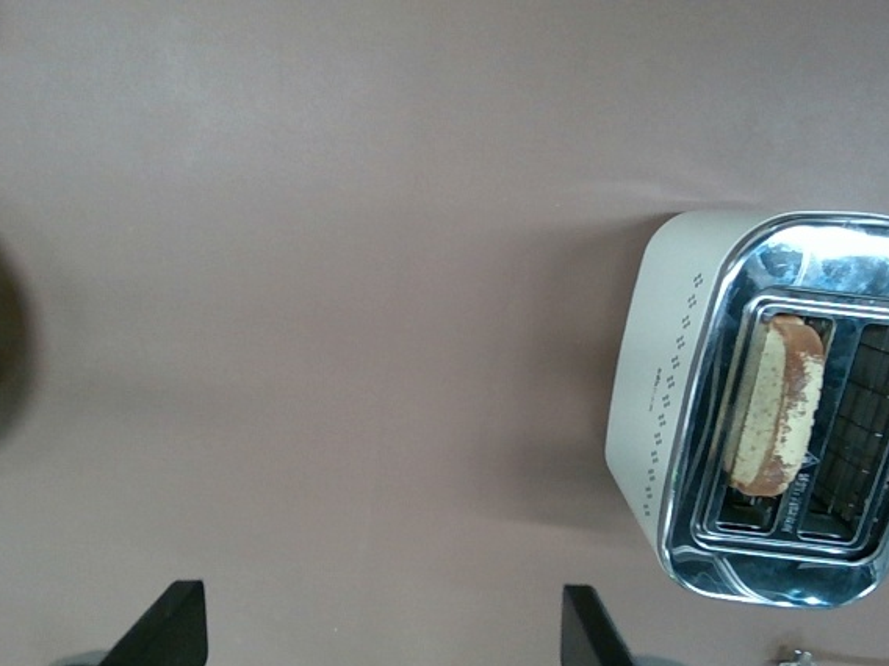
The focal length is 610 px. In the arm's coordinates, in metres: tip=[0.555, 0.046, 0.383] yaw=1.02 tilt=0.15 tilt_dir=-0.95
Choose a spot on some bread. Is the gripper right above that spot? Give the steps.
Bread: at (786, 360)
Where the gripper would land: (438, 335)
Error right in the picture ≈ 0.194 m
Error up in the picture ≈ 0.025 m (as if seen from straight overhead; perspective puts the point's pixel below the landing spot)
Picture right, in the arm's axes = (cos(yaw), sin(yaw)) = (cos(1.02), sin(1.02)) = (0.523, 0.852)
Picture up, in the arm's axes = (-sin(yaw), cos(yaw)) = (-0.852, 0.523)
Move = error right * picture right + error up * picture up = 0.194 * (0.523, 0.852) + 0.025 * (-0.852, 0.523) = (0.080, 0.178) m
Target = tip + move = (0.555, 0.046) + (0.080, 0.178) = (0.635, 0.224) m
Distance to move = sqrt(0.080^2 + 0.178^2) = 0.195 m
Lined up (within 0.02 m)? 0.195 >= 0.02, so no
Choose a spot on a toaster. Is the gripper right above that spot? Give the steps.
Toaster: at (817, 543)
Where the gripper would land: (438, 335)
Error right in the picture ≈ 0.248 m
Error up in the picture ≈ -0.102 m
Picture right, in the arm's axes = (cos(yaw), sin(yaw)) = (cos(1.02), sin(1.02)) = (0.523, 0.852)
Picture up, in the arm's axes = (-sin(yaw), cos(yaw)) = (-0.852, 0.523)
Move = error right * picture right + error up * picture up = 0.248 * (0.523, 0.852) + (-0.102) * (-0.852, 0.523) = (0.217, 0.158) m
Target = tip + move = (0.555, 0.046) + (0.217, 0.158) = (0.772, 0.204) m
Distance to move = sqrt(0.217^2 + 0.158^2) = 0.268 m
Lined up (within 0.02 m)? 0.268 >= 0.02, so no
